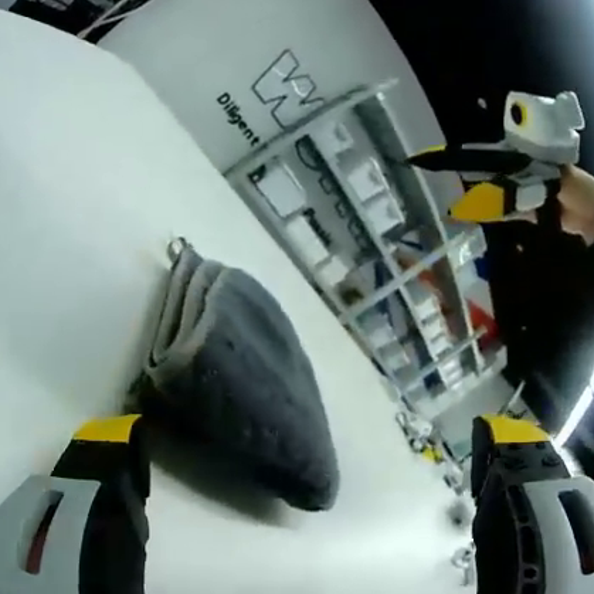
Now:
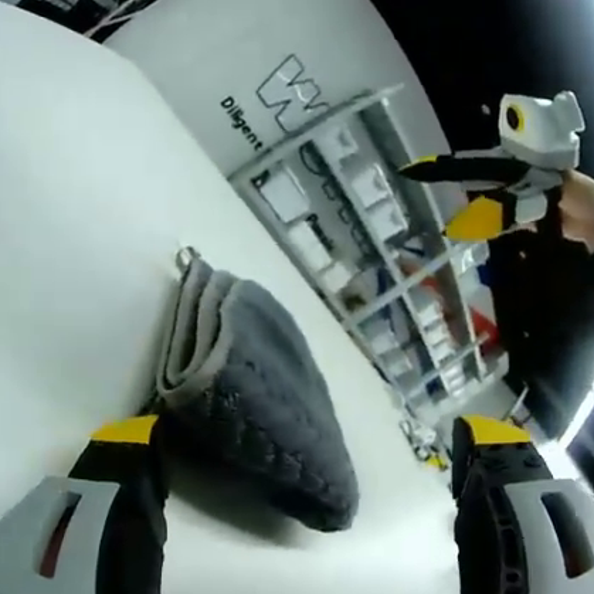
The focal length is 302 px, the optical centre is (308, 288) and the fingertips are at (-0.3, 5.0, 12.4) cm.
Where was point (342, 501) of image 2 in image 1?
[321, 478]
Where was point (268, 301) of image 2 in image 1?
[255, 288]
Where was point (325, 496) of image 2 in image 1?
[305, 474]
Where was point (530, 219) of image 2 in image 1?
[531, 206]
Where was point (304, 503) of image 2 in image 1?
[286, 481]
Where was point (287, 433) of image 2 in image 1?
[265, 410]
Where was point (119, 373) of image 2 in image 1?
[108, 359]
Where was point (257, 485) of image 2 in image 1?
[240, 462]
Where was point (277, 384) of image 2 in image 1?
[257, 365]
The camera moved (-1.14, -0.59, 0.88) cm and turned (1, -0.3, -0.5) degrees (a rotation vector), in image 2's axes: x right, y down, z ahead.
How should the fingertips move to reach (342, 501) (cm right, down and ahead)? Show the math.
Match in image 1: (321, 478)
Lens distortion: too large to triangulate
Depth ~ 14.4 cm
Right of the camera ~ 2.0 cm
Down from the camera ~ 12.4 cm
From the fingertips = (right, down, depth) - fingertips = (2.0, 12.4, 14.4) - (-0.3, 5.0, 12.4) = (2.3, 7.4, 2.0) cm
Between the fingers? no
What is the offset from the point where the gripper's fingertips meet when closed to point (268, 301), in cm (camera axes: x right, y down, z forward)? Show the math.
Match in image 1: (255, 288)
Lens distortion: too large to triangulate
Depth ~ 25.0 cm
Right of the camera = (x - centre x) * depth / focal length = (268 - 308) * 25.0 / 302 = -3.3 cm
Down from the camera = (y - centre y) * depth / focal length = (301 - 288) * 25.0 / 302 = 1.1 cm
From the fingertips = (right, down, depth) - fingertips = (-3.3, 1.1, 25.0) - (-0.3, 5.0, 12.4) = (-3.0, -3.9, 12.6) cm
Between the fingers? no
